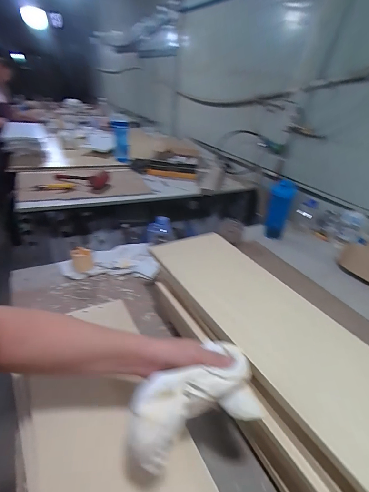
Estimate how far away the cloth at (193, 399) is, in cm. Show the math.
Edge pixels: (127, 441), (251, 370)
True size ≈ 18.2 cm
Size in pixels = √((251 − 127)² + (441 − 370)²) = 143 px
Focal length ≈ 280 px
Distance from the camera = focal length × true size ÷ size in pixels = 280 × 18.2 ÷ 143 = 35.6 cm
